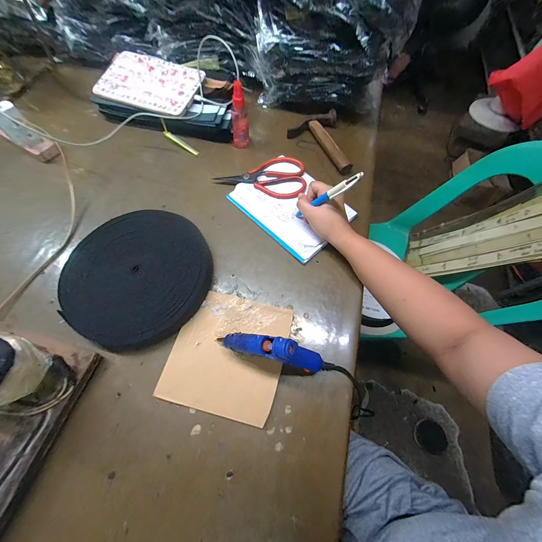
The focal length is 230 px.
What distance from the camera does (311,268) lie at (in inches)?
15.70

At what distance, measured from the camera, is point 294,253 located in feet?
1.315

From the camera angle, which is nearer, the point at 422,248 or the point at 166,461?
the point at 166,461

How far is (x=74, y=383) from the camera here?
294 mm

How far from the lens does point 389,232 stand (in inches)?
30.11

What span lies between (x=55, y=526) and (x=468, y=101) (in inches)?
112.99

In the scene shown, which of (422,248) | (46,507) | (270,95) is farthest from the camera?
(422,248)

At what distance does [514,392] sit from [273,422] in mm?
251

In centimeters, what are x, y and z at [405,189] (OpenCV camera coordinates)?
(85.7, -51.7, 148.4)

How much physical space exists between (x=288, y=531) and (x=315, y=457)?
0.076m

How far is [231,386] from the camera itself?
318mm

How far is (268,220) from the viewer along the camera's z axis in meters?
0.426

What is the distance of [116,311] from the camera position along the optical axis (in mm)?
337

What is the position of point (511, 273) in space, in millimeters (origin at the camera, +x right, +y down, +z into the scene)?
(1101, 12, 1069)

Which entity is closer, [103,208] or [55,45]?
[103,208]

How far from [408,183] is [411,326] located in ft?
4.875

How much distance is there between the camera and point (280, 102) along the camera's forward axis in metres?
0.564

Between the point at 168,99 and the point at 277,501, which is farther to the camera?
the point at 168,99

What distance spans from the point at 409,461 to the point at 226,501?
36.99 inches

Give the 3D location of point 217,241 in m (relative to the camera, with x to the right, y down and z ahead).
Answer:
(-0.095, -0.053, 0.416)

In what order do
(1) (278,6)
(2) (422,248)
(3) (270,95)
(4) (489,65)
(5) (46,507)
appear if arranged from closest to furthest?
1. (5) (46,507)
2. (1) (278,6)
3. (3) (270,95)
4. (2) (422,248)
5. (4) (489,65)

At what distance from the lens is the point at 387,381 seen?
99.7cm

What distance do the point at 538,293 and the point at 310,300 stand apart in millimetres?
1278
